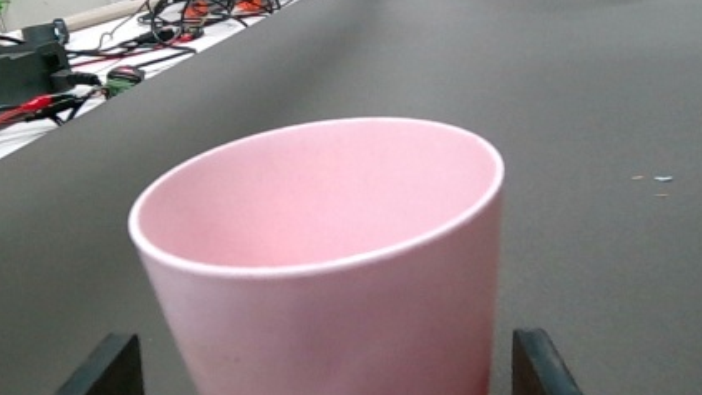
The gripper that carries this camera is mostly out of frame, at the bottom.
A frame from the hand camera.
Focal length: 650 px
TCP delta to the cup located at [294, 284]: Left by 1 millimetre / up by 45 millimetres / back by 62 millimetres
